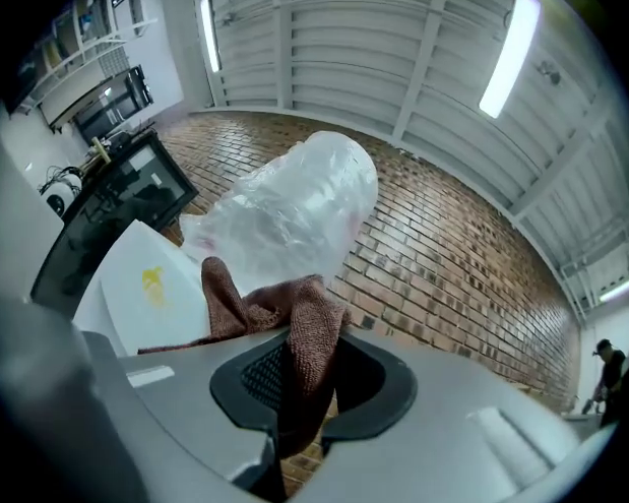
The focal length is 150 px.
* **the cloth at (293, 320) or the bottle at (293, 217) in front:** the cloth
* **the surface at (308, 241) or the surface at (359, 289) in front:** the surface at (308, 241)
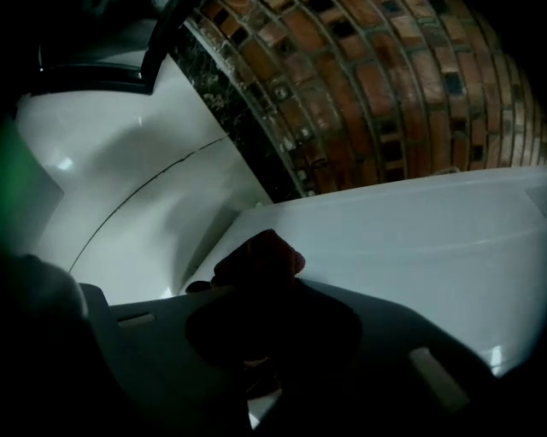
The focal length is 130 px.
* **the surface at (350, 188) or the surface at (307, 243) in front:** the surface at (307, 243)
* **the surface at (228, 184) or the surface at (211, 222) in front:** the surface at (211, 222)
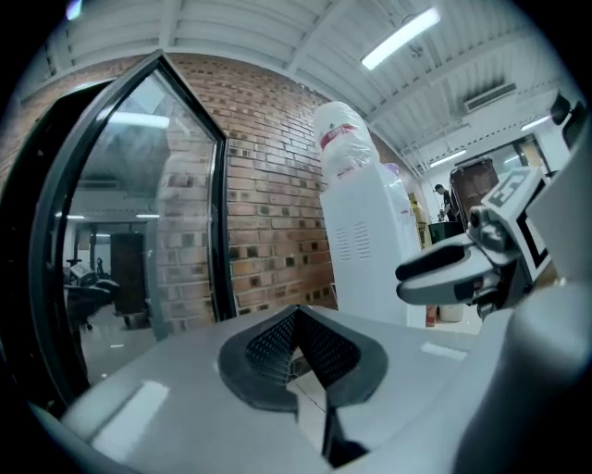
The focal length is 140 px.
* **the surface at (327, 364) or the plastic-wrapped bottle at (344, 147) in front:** the surface at (327, 364)
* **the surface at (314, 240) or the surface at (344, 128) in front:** the surface at (344, 128)
